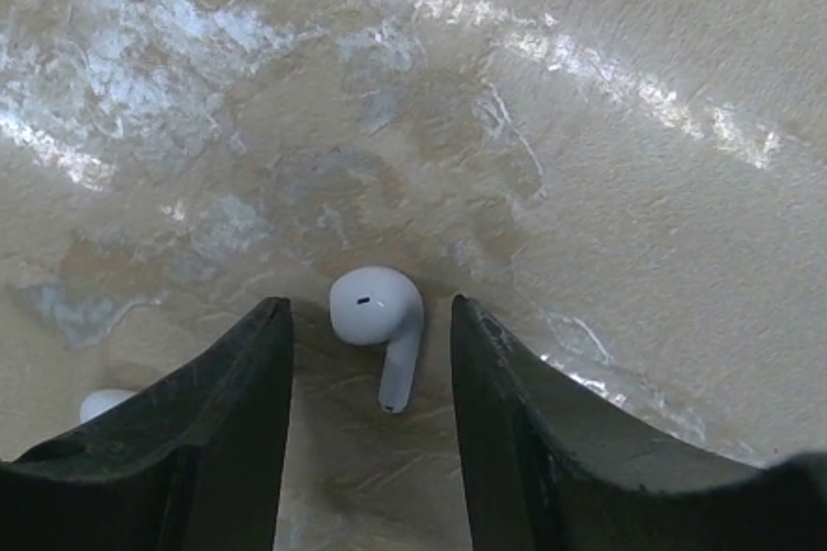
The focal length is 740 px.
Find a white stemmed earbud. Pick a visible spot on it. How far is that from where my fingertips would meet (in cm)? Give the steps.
Where the fingertips would meet: at (370, 314), depth ~ 14.9 cm
White stemmed earbud: at (376, 307), depth ~ 14.4 cm
Ahead = object depth - fingertip depth = 14.4 - 14.9 = -0.5 cm
Right of the fingertips ~ 0.1 cm
Down from the fingertips ~ -0.2 cm
Distance = sqrt(ahead**2 + right**2 + down**2) = sqrt((-0.5)**2 + 0.1**2 + (-0.2)**2) = 0.5 cm
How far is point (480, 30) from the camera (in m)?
0.141
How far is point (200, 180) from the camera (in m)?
0.150
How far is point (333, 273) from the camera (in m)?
0.152
